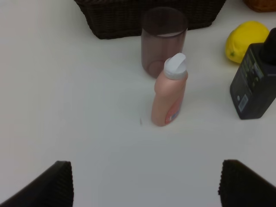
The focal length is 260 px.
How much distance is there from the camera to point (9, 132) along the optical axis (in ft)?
1.127

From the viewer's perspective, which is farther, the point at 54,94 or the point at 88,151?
the point at 54,94

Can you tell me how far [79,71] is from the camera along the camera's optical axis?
40.7 cm

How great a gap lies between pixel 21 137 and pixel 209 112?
25.5 cm

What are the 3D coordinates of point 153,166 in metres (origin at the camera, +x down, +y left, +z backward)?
(0.079, -0.020, -0.323)

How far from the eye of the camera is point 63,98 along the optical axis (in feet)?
1.235

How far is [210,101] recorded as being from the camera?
382 mm

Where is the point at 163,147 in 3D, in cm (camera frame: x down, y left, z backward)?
(5.9, -3.4, -33.8)

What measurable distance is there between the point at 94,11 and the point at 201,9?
0.175 m

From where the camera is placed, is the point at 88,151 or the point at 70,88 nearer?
the point at 88,151

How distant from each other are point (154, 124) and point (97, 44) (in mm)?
178

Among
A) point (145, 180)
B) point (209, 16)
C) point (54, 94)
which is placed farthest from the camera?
point (209, 16)

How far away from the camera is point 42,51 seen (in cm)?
42.8

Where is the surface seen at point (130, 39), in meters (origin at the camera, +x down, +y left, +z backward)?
(-0.107, 0.012, -0.452)

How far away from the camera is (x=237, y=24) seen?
0.484 m

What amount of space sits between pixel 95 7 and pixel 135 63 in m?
0.102

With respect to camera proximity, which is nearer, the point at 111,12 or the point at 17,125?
the point at 17,125

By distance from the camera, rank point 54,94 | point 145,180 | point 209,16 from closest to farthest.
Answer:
point 145,180 < point 54,94 < point 209,16

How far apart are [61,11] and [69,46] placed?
3.68 inches

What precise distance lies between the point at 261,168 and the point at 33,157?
0.281 m

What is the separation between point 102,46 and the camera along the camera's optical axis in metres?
0.440

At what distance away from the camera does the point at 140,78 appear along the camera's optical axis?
40.3 centimetres

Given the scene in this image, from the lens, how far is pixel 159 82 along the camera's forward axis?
1.002 feet
